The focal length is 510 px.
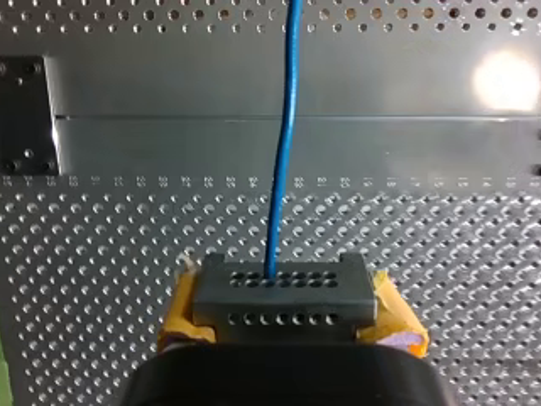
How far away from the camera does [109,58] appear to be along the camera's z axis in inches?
16.69

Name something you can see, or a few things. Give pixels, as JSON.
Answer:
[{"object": "cable", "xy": [286, 127]}]

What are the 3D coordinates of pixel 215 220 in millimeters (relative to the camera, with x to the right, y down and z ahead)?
(-49, 16, 457)

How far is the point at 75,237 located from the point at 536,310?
1.407ft

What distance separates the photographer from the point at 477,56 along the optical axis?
1.341ft

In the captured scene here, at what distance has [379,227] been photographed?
0.451 meters

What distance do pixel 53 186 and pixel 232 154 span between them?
163mm

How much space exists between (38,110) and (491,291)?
1.406ft

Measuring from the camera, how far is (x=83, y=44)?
1.385 feet

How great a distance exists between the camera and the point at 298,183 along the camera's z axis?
0.444m

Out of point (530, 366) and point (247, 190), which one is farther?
point (530, 366)

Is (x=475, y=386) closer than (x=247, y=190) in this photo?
No

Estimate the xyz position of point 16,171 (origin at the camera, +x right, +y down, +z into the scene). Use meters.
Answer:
(-0.222, -0.027, 0.448)

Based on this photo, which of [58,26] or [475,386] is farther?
[475,386]

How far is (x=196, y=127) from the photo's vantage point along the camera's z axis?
1.430ft

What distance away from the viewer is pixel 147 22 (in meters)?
0.415

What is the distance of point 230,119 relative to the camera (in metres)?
0.433

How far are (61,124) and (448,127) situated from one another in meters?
0.327
